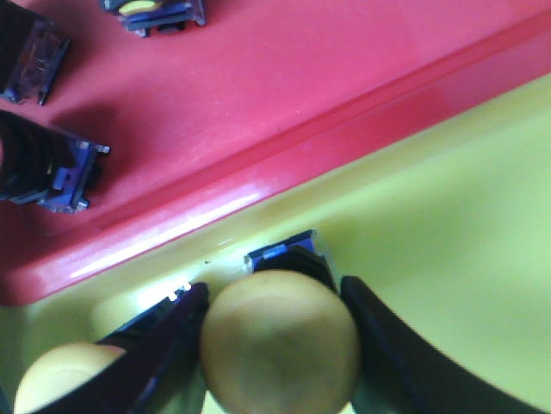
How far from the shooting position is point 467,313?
17.6cm

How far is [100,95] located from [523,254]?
0.631 feet

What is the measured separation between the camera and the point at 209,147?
185mm

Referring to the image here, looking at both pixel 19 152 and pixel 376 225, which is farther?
pixel 376 225

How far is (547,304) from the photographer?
17.3 centimetres

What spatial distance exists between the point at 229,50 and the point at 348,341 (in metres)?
0.138

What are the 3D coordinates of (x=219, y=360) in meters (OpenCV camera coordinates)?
(-0.011, 0.034, 0.089)

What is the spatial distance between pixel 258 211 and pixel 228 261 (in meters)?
0.031

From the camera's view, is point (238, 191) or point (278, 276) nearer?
point (278, 276)

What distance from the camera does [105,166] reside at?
0.190 metres

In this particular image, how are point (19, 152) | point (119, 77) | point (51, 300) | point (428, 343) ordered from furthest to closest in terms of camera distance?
point (119, 77) > point (51, 300) > point (19, 152) > point (428, 343)

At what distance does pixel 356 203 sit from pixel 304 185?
0.037 metres

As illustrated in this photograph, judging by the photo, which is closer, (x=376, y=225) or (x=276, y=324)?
(x=276, y=324)

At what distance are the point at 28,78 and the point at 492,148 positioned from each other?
0.630 ft

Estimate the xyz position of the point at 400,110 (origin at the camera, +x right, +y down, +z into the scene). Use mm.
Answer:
(45, -30, 148)

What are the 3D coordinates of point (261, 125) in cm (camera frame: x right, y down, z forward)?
(-0.5, -3.1, 18.2)

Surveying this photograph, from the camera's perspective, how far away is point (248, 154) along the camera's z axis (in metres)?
0.170

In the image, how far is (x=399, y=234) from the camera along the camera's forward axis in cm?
17.9

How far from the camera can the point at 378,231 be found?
180mm

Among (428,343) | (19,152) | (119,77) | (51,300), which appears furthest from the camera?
(119,77)

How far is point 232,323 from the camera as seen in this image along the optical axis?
0.090m

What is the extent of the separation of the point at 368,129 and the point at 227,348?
0.093 meters

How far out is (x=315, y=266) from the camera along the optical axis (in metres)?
0.120
